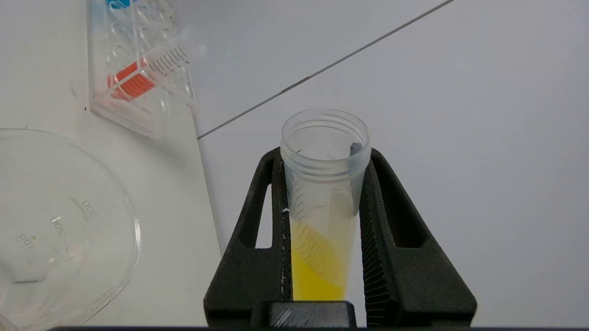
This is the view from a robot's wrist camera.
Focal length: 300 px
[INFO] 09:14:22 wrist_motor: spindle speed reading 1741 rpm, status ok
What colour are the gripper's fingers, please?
Black
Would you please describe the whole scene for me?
A gripper holds an open, clear tube with something yellow inside, above pale surfaces. On the left there is a round, clear glass container with markings on it. Near the top left, a clear rack holds items with orange-red and blue parts.
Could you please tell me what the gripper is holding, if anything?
A clear, open tube with yellow contents
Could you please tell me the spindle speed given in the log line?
The spindle speed in the log is 1741 rpm.
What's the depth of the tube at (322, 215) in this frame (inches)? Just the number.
3.8
